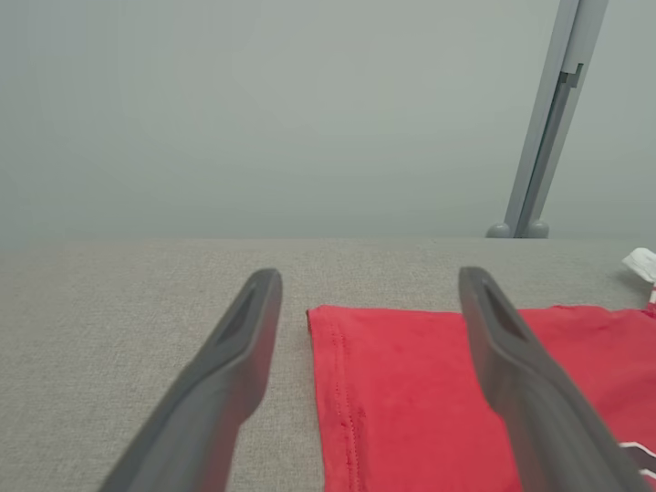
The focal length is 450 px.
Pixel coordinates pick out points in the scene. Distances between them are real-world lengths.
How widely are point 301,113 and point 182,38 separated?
0.175m

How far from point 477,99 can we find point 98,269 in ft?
1.766

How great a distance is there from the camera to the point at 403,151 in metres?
0.677

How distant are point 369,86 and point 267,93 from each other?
14.0cm

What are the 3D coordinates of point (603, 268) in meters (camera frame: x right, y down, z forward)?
(0.253, 0.021, 0.384)

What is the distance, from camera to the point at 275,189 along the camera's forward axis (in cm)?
69.5

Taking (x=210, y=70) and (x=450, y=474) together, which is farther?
(x=210, y=70)

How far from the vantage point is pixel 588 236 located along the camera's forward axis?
2.564 feet

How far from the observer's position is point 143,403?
0.843 ft

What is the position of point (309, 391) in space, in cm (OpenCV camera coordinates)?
(-1.0, 8.4, 26.2)

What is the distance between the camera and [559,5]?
58.6 cm

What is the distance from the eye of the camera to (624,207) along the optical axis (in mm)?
753

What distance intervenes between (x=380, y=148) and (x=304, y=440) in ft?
1.680

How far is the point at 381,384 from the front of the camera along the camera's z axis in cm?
25.4

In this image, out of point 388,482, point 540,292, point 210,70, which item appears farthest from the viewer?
point 210,70

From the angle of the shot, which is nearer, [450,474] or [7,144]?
[450,474]

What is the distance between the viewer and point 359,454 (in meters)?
0.220
